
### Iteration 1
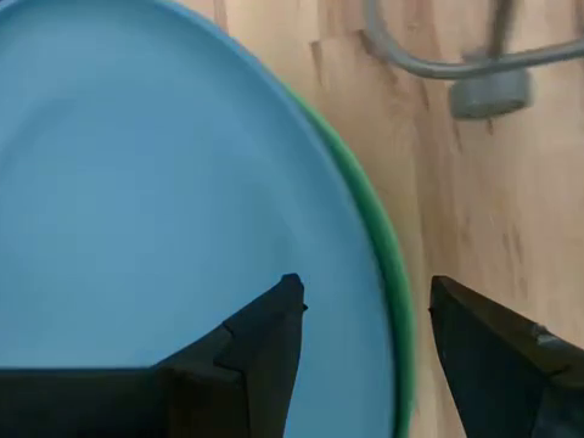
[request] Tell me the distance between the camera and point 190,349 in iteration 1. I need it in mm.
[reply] Measured from the camera, point 190,349 in iteration 1 is 67 millimeters away.

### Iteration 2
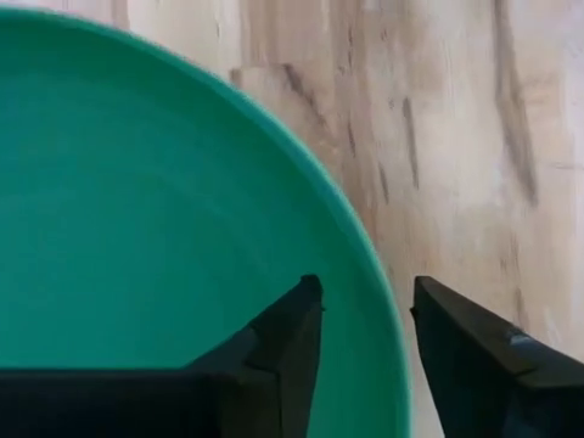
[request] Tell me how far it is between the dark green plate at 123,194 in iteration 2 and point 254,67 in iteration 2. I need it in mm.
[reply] Taking depth into account, the dark green plate at 123,194 in iteration 2 and point 254,67 in iteration 2 are 71 millimeters apart.

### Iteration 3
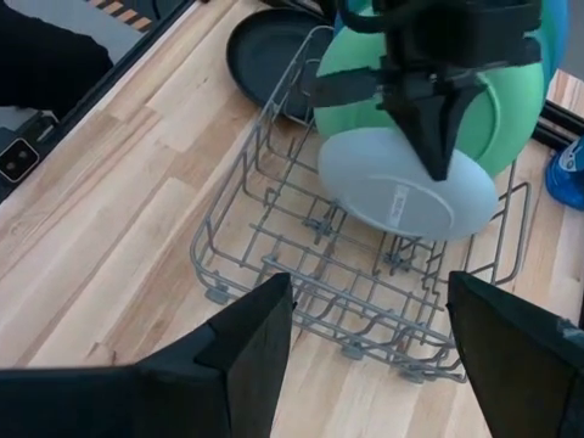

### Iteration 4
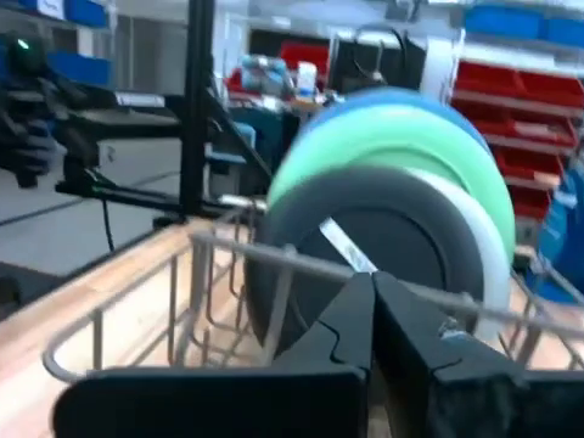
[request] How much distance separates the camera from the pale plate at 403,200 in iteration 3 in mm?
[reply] From where the picture was taken, the pale plate at 403,200 in iteration 3 is about 365 millimeters away.
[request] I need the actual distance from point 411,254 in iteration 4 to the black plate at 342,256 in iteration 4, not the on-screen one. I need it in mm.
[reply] The Euclidean distance from point 411,254 in iteration 4 to the black plate at 342,256 in iteration 4 measures 51 millimeters.
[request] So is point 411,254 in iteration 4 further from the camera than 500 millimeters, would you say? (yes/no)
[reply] no
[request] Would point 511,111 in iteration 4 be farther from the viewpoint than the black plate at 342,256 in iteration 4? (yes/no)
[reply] yes
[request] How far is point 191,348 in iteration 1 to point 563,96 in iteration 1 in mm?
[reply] Straight-line distance, point 191,348 in iteration 1 to point 563,96 in iteration 1: 150 millimeters.
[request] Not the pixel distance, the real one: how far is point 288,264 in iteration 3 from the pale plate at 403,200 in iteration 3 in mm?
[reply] A string stretched from point 288,264 in iteration 3 to the pale plate at 403,200 in iteration 3 would measure 185 millimeters.
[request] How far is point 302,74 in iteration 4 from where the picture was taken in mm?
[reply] The picture puts point 302,74 in iteration 4 at a depth of 2343 millimeters.
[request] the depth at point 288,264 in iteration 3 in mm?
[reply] Point 288,264 in iteration 3 lies at roughly 494 millimeters from the camera.
